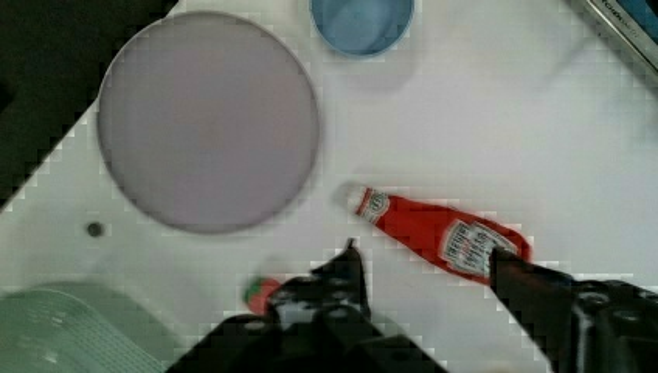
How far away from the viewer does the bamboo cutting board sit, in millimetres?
No bamboo cutting board in view, so I can't say.
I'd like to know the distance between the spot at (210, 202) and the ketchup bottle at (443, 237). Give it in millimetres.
263 millimetres
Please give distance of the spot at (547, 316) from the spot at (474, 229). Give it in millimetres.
408 millimetres
